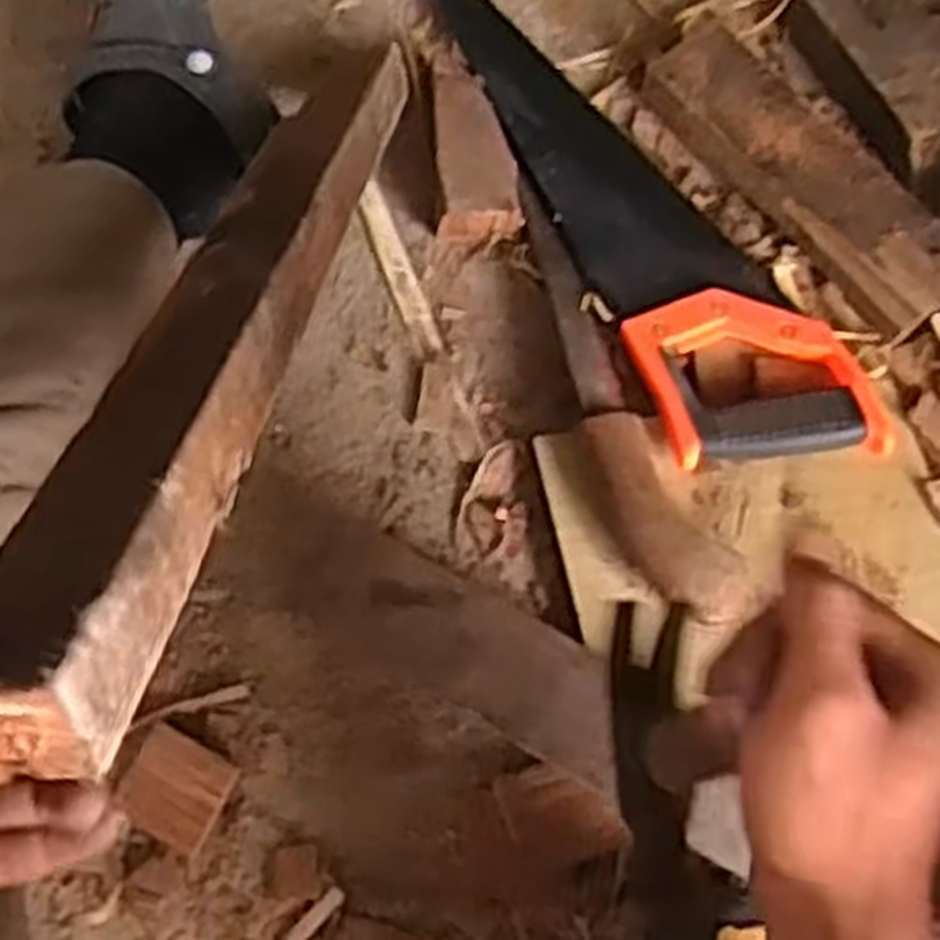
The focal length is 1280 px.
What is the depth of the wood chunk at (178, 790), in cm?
71.3
